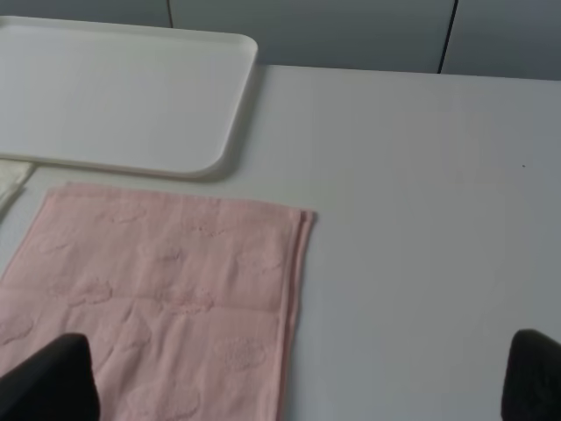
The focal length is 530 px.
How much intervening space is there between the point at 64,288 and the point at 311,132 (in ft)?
0.91

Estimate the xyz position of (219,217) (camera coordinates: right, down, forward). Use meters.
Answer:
(-0.056, 0.005, 0.472)

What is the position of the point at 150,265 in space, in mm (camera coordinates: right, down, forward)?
(-108, 43, 438)

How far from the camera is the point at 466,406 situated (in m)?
0.37

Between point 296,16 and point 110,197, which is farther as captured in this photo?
point 296,16

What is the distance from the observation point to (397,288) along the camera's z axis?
0.43 meters

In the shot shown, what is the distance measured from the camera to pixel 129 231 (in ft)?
1.51

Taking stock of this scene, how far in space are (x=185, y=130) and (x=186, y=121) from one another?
14mm

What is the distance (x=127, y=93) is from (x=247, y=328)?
31.3 centimetres

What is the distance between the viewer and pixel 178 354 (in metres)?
0.39

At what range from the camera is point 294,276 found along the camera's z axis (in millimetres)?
433

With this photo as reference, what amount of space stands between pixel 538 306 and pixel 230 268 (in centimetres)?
24.6

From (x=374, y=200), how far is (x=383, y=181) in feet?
0.08

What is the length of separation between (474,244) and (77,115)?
0.41 m

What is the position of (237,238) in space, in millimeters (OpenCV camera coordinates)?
(-39, 22, 458)

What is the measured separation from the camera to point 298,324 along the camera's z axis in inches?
16.04

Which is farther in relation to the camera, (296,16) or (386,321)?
(296,16)

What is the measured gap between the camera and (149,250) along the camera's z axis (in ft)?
1.47

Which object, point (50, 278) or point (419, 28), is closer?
point (50, 278)

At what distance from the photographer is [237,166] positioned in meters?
0.51

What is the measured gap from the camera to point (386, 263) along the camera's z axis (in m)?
0.45
